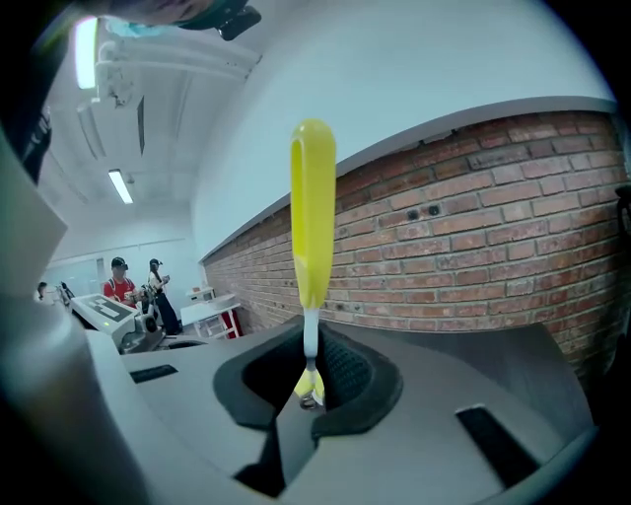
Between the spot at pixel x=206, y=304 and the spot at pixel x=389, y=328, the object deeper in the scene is the spot at pixel x=206, y=304.
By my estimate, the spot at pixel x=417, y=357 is 14.2 in from the camera.
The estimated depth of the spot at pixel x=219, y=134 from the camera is 48.4 in.
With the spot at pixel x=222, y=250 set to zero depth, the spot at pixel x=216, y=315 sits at -25.8 in.
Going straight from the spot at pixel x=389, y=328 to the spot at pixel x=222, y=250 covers 80.3 in.
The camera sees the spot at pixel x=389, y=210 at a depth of 19.9 in.
